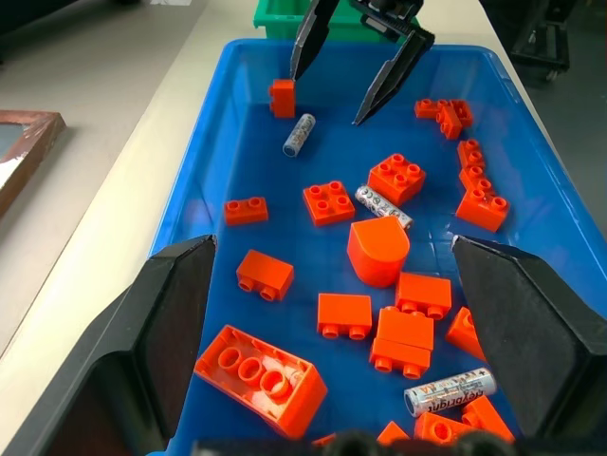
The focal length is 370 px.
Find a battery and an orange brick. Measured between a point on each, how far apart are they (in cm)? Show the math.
Battery: at (441, 394), depth ≈ 17.8 cm
Orange brick: at (344, 313), depth ≈ 20.2 cm
Difference in the image plane ≈ 5.6 cm
Depth difference = 20.2 − 17.8 = 2.4 cm
Total distance = √(difference in the image plane² + depth difference²) = √(5.6² + 2.4²) = 6.1 cm
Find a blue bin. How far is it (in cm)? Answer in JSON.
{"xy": [234, 161], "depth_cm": 29.8}
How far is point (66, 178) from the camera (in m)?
0.290
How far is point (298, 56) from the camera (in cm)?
28.8
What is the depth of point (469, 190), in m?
0.259
